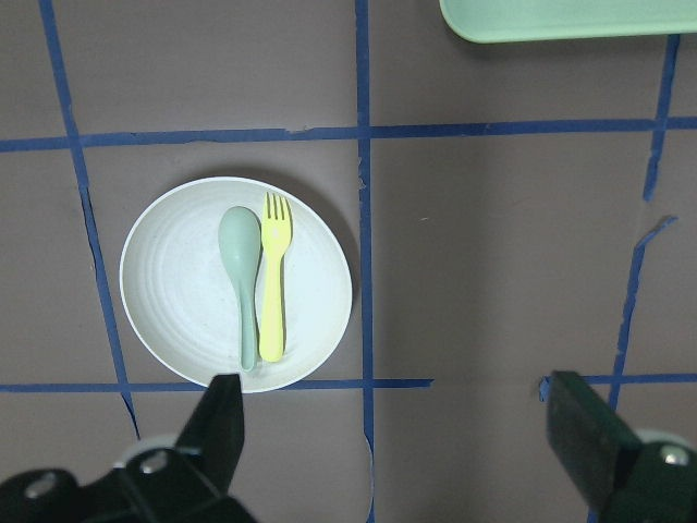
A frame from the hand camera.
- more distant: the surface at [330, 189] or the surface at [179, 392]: The surface at [179, 392].
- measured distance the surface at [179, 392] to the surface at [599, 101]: 46.0 centimetres.
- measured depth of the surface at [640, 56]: 39.3 centimetres.
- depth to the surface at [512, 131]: 41.4 centimetres.
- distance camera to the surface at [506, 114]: 40.9 centimetres.
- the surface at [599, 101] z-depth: 40.5 centimetres.
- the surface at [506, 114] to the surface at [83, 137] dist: 34.7 centimetres.
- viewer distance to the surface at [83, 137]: 42.0 centimetres.
